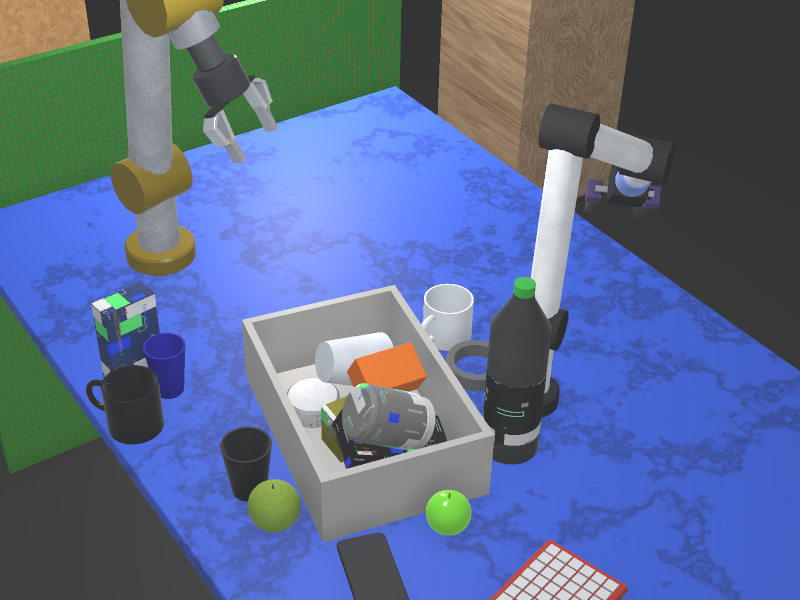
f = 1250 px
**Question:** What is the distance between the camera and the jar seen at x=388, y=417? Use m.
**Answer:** 1.72 meters

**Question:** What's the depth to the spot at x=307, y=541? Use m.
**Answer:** 1.77 meters

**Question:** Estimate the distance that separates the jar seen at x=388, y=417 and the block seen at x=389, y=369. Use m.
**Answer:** 0.16 meters

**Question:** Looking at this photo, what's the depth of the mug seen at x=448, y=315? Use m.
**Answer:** 2.06 meters

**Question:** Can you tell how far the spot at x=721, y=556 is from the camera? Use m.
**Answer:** 1.76 meters

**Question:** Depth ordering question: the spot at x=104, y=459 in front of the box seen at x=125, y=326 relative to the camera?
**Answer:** no

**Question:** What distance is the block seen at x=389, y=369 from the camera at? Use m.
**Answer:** 1.87 meters

